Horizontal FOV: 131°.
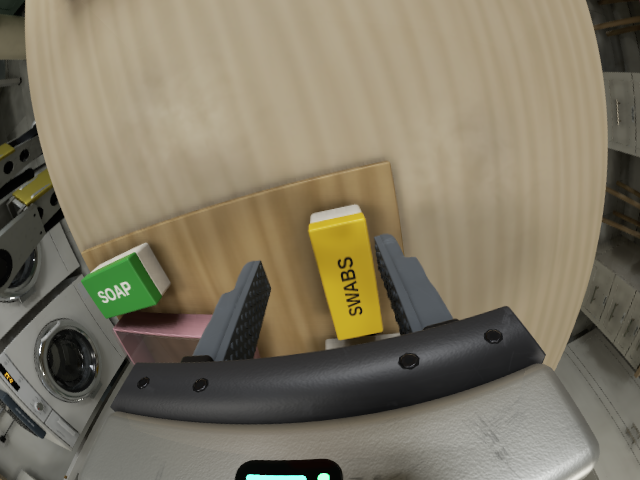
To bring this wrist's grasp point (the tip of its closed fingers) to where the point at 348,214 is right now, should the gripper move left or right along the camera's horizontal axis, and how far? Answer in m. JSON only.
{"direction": "right", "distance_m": 0.020}

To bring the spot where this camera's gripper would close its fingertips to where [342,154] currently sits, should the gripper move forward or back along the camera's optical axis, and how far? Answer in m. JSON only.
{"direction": "forward", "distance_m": 0.052}

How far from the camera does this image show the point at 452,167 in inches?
8.13

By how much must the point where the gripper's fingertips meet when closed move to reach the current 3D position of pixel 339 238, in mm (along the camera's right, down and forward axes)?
(13, -14, 32)

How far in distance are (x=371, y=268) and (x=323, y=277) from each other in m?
0.035

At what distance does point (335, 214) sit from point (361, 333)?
0.100m

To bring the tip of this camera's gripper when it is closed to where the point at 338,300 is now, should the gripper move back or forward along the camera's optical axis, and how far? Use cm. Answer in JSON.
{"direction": "forward", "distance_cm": 5.3}

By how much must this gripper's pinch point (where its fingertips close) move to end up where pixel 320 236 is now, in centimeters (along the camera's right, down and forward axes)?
(0.0, -1.5, 3.2)

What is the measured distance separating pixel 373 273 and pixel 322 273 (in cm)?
3.6

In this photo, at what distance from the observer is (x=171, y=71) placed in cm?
17.2

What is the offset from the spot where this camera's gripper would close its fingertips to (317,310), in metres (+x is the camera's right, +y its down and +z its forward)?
(-0.002, 0.052, 0.102)

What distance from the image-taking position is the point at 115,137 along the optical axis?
19.1 cm

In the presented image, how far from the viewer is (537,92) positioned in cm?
17.3

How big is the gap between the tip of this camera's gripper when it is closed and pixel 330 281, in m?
0.050

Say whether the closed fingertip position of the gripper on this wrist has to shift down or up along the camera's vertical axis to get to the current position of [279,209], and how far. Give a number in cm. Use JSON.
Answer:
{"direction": "up", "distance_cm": 3.7}

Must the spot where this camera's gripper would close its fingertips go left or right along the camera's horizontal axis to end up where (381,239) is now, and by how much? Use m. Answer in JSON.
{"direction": "right", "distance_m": 0.031}

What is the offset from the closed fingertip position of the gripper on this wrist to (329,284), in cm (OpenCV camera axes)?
(0.7, 1.9, 4.7)

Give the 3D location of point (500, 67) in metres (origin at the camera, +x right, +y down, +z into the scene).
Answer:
(0.151, -0.145, 0.168)

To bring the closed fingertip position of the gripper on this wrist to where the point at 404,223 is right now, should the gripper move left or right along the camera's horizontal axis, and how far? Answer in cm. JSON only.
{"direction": "right", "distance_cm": 7.1}

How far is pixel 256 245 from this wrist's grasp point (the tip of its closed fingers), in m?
0.091
